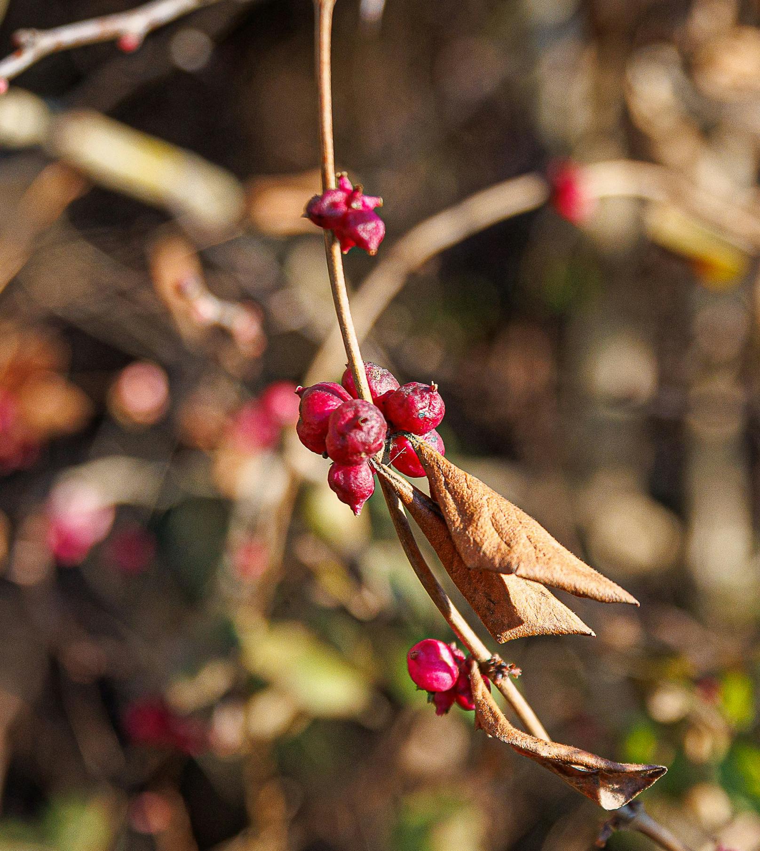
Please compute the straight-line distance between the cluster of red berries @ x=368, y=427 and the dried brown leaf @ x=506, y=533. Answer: about 1.8 centimetres
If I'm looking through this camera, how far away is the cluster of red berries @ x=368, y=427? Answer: about 11.3 centimetres
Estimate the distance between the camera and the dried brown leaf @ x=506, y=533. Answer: about 10.7 centimetres
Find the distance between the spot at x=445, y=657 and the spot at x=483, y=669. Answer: about 0.6 centimetres
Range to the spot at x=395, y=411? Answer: about 12.0 centimetres
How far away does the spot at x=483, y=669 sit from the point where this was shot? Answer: about 12.2 centimetres
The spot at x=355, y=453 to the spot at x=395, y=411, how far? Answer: about 0.9 centimetres
